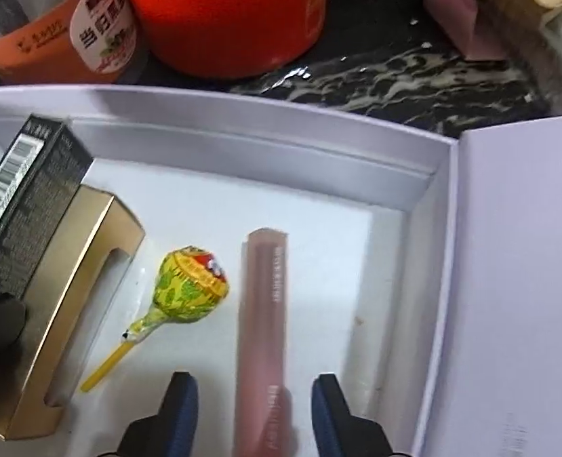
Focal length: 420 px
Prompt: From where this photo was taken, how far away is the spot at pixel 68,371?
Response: Roughly 14.1cm

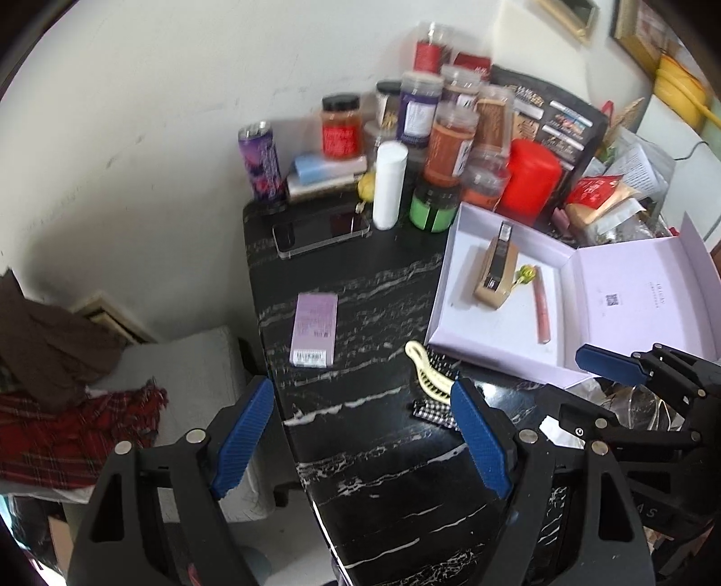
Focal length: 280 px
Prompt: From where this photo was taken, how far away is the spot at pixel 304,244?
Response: Roughly 39.7cm

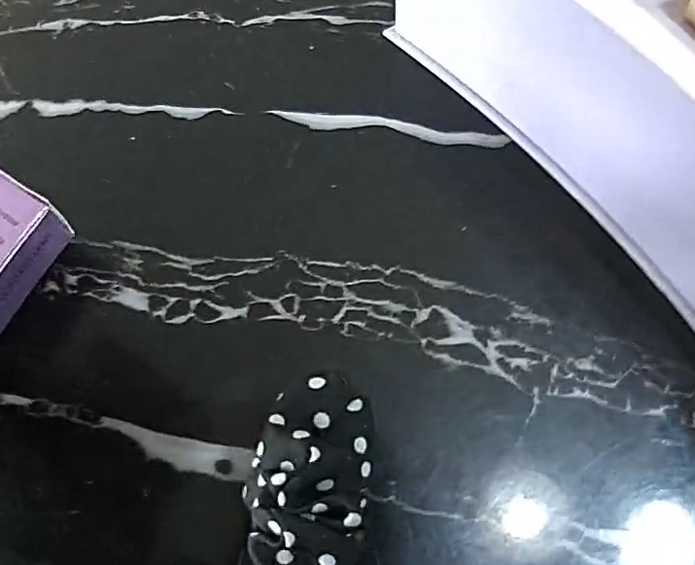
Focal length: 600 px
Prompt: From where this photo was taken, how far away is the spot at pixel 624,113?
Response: Roughly 11.6cm

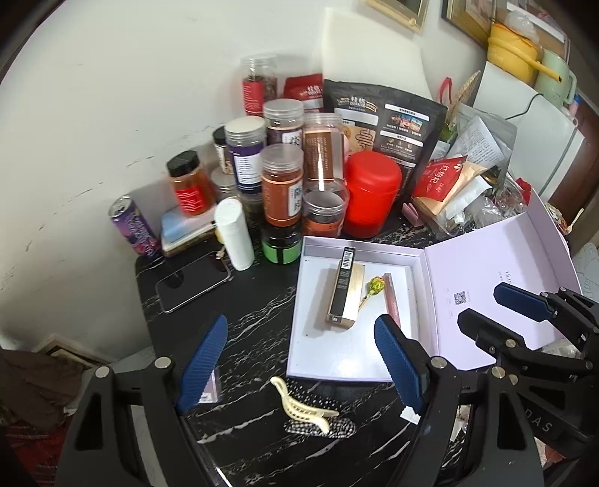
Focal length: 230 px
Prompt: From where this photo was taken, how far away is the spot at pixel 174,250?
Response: Roughly 40.8cm

